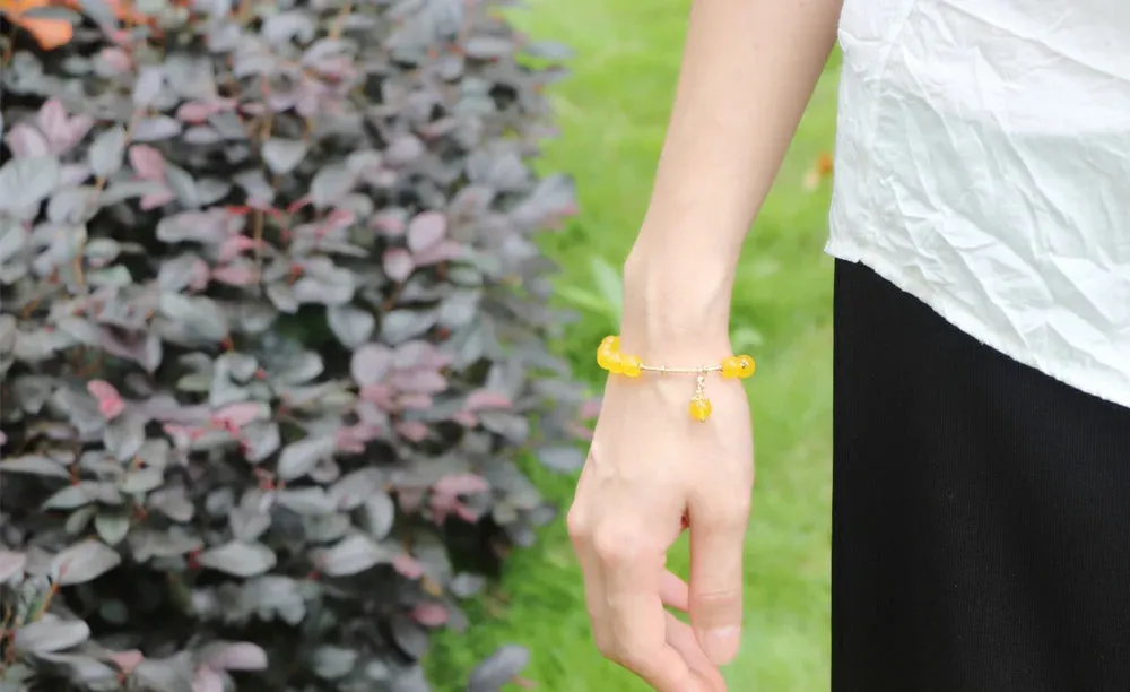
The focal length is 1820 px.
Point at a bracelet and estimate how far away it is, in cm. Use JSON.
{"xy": [640, 368], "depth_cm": 80.6}
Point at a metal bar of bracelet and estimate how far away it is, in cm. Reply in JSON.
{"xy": [680, 369], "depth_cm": 80.1}
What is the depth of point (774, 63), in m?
0.78
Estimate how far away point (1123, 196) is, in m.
0.68
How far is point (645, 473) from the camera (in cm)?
79.9
